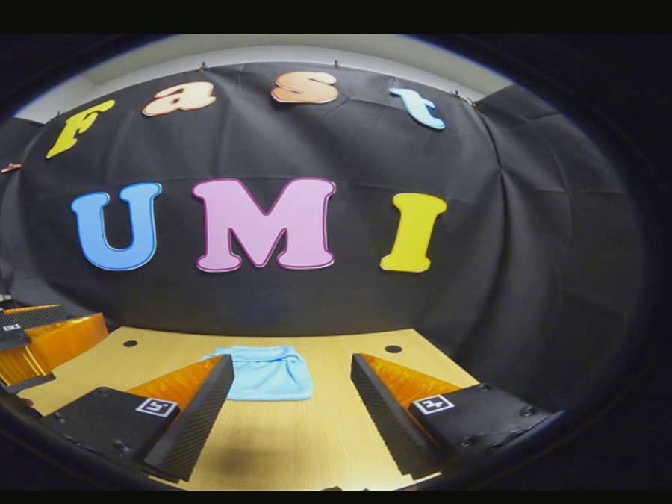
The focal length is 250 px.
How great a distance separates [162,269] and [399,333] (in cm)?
83.1

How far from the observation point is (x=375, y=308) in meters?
0.758

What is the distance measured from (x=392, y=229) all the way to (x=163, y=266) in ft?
2.276

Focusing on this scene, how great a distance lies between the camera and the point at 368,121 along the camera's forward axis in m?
0.590

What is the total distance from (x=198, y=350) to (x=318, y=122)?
0.848 m

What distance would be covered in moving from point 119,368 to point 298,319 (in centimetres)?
60.2

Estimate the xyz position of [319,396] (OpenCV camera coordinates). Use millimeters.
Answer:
(-21, 396, 484)

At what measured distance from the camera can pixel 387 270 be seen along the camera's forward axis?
72.6cm

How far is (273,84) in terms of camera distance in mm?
515

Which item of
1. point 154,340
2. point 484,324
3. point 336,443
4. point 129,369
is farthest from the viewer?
point 484,324

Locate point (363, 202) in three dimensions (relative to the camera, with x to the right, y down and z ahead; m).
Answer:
(0.079, -0.155, 0.651)

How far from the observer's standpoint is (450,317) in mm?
836

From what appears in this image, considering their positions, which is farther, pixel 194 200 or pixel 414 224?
pixel 414 224

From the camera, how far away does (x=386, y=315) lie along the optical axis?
78.1cm

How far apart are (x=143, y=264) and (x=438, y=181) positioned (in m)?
0.968

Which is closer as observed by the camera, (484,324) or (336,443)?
(336,443)

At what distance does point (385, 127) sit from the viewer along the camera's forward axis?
60.9 centimetres

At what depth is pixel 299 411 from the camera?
0.418 metres

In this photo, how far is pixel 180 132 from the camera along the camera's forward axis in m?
0.490

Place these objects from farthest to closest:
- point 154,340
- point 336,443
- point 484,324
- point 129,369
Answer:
point 484,324 → point 154,340 → point 129,369 → point 336,443

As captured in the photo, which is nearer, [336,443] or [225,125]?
[336,443]

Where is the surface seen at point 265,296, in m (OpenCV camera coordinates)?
(-0.199, 0.146, 0.647)

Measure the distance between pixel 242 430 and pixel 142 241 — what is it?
62.8cm
